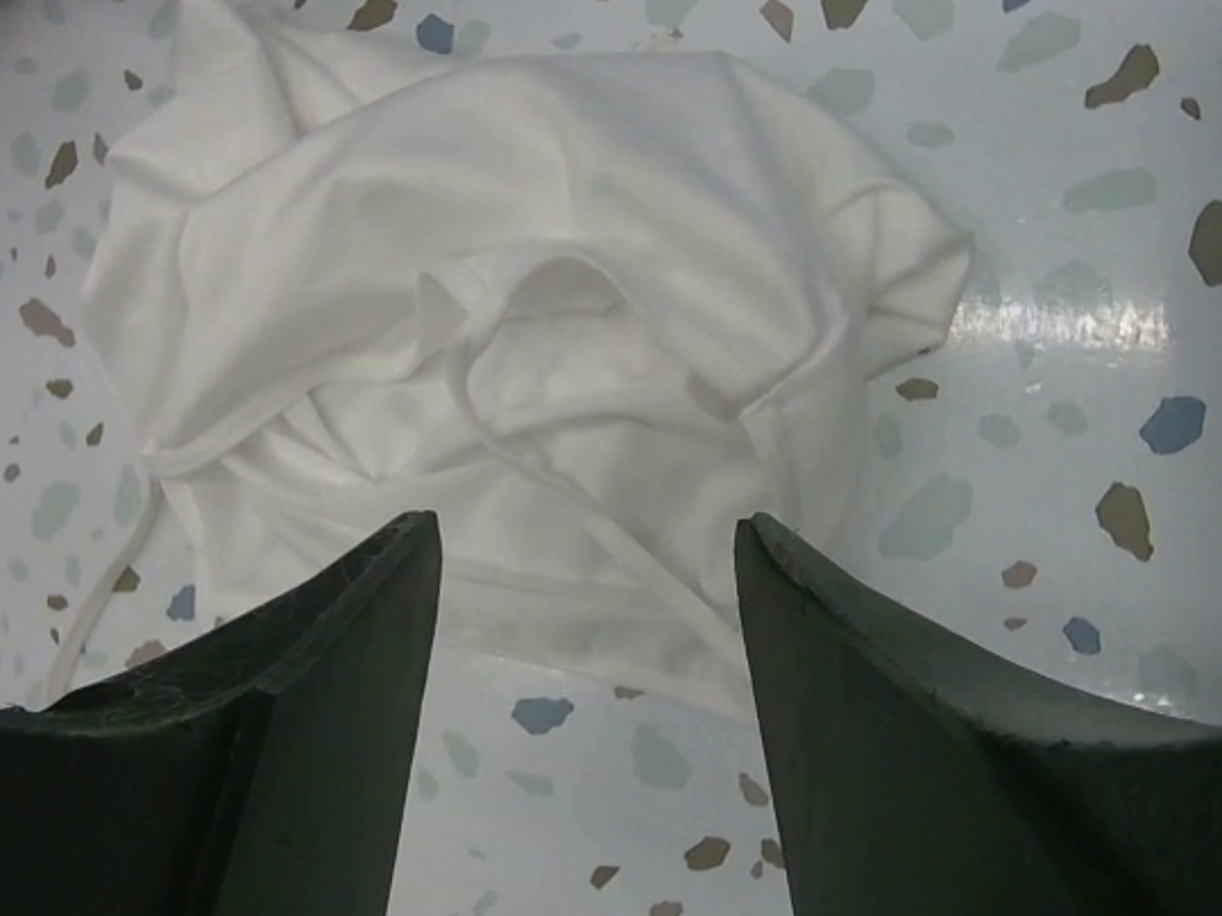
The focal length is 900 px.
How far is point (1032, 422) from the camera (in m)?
0.228
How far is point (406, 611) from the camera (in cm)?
12.4
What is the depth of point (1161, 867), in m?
0.044
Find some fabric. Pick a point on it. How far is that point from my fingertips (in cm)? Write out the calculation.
Where the fingertips would meet: pixel (583, 536), depth ~ 14.9 cm
Fabric: pixel (565, 302), depth ~ 24.1 cm
Ahead = object depth - fingertip depth = 24.1 - 14.9 = 9.2 cm
Right of the fingertips ~ -0.6 cm
Down from the fingertips ~ -5.2 cm
Straight-line distance = sqrt(ahead**2 + right**2 + down**2) = sqrt(9.2**2 + (-0.6)**2 + (-5.2)**2) = 10.6 cm
